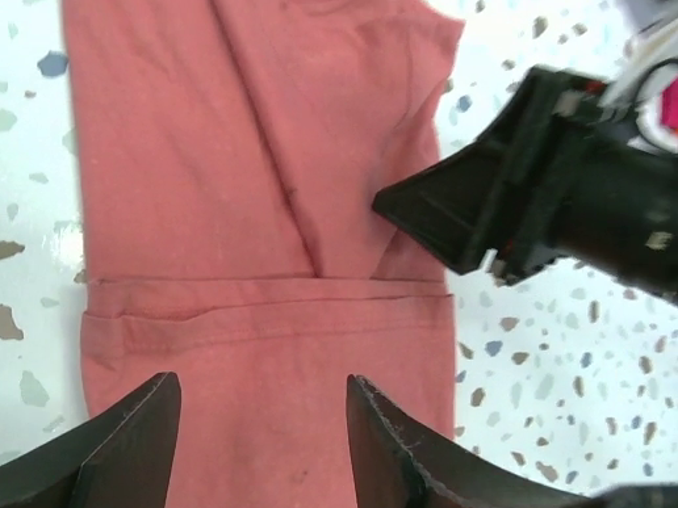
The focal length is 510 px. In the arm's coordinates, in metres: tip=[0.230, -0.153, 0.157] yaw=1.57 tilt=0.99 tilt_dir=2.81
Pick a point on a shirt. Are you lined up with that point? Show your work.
Shirt: pixel (255, 179)
Spot straight below the gripper: (151, 362)
Error right in the image ≈ 0.060 m
Error up in the image ≈ 0.109 m
Image right, in the arm's axes = (cos(yaw), sin(yaw)) = (cos(1.57), sin(1.57)) = (0.001, 1.000)
Image up, in the arm's axes = (-sin(yaw), cos(yaw)) = (-1.000, 0.001)
Move = error right × image right + error up × image up = 0.060 × (0.001, 1.000) + 0.109 × (-1.000, 0.001) = (-0.109, 0.060) m
Target = tip + move = (0.230, -0.153) + (-0.109, 0.060) = (0.121, -0.093) m
Length of the move = √((-0.109)² + 0.060²) = 0.124 m
Lined up (within 0.02 m)? 0.124 ≥ 0.02, so no
